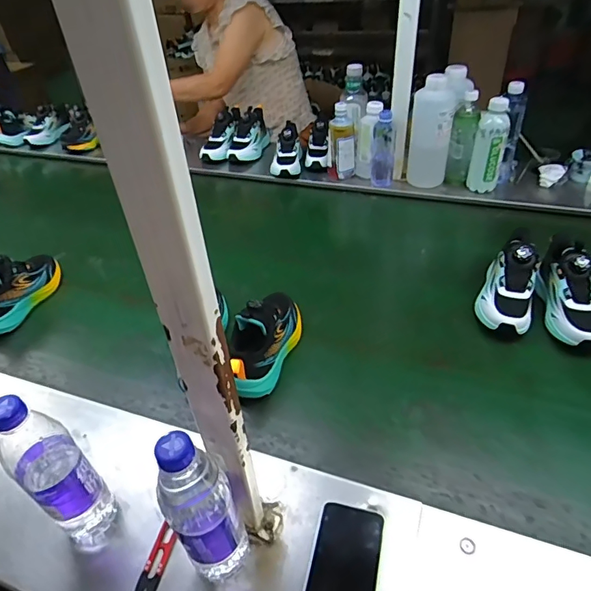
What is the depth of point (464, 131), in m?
1.09
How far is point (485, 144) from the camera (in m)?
1.06
